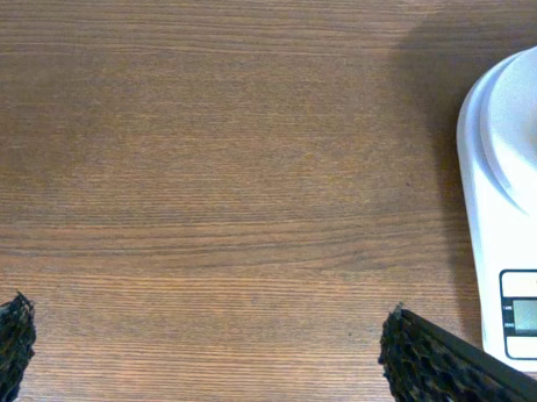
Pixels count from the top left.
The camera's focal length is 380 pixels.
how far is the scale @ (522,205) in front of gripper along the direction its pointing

14.3 centimeters.

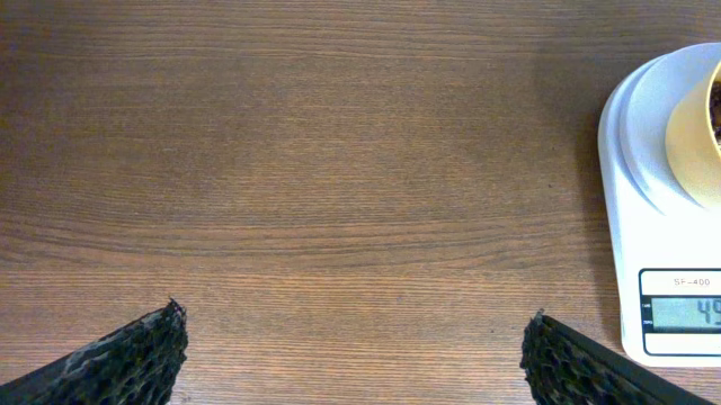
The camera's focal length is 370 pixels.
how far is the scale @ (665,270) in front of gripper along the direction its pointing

12.4 centimeters.

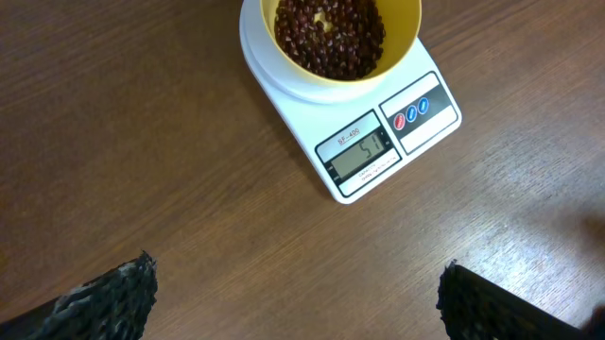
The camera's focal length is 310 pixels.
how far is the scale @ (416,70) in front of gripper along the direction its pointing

23.4 centimeters.

